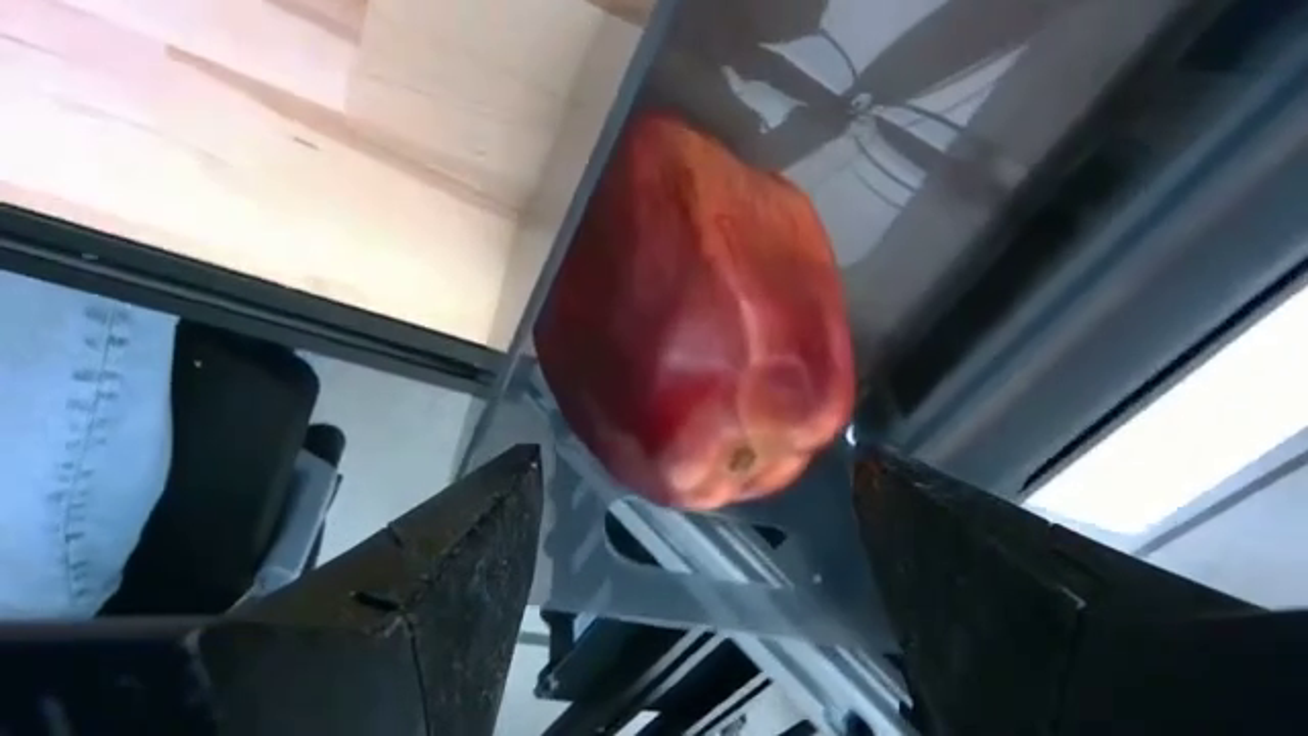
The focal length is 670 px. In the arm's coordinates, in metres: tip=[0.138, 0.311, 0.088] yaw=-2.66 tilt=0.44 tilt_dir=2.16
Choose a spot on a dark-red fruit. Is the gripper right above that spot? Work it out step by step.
Dark-red fruit: pixel (706, 315)
Spot straight below the gripper: (703, 378)
Error right in the picture ≈ 0.001 m
Error up in the picture ≈ 0.008 m
Picture right, in the arm's axes = (cos(yaw), sin(yaw)) = (cos(-2.66), sin(-2.66)) = (-0.886, -0.463)
Picture up, in the arm's axes = (-sin(yaw), cos(yaw)) = (0.463, -0.886)
Move = error right · picture right + error up · picture up = 0.001 · (-0.886, -0.463) + 0.008 · (0.463, -0.886) = (0.003, -0.008) m
Goal = tip + move = (0.138, 0.311) + (0.003, -0.008) = (0.141, 0.303) m
Distance to move = √(0.003² + (-0.008)²) = 0.009 m
Lined up (within 0.02 m)? 0.009 < 0.02, so yes
